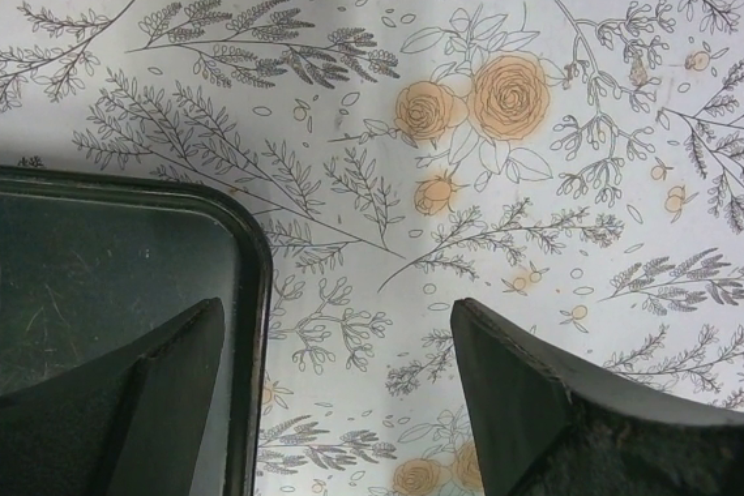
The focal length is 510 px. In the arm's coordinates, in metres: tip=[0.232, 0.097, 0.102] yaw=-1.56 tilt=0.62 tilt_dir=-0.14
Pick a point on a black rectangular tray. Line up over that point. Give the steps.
Black rectangular tray: at (46, 268)
Spot straight below the gripper: (318, 233)
Offset right in the picture ~ -0.125 m
Offset up in the picture ~ -0.012 m
Picture right, in the arm's axes = (cos(yaw), sin(yaw)) = (cos(-1.56), sin(-1.56)) = (0.011, -1.000)
Picture up, in the arm's axes = (-sin(yaw), cos(yaw)) = (1.000, 0.011)
Move = offset right * picture right + offset up * picture up = -0.125 * (0.011, -1.000) + (-0.012) * (1.000, 0.011) = (-0.013, 0.125) m
New position = tip + move = (0.232, 0.097) + (-0.013, 0.125) = (0.219, 0.222) m
Length of the move = sqrt((-0.013)**2 + 0.125**2) = 0.126 m
Lined up already (within 0.02 m)? 0.126 >= 0.02, so no
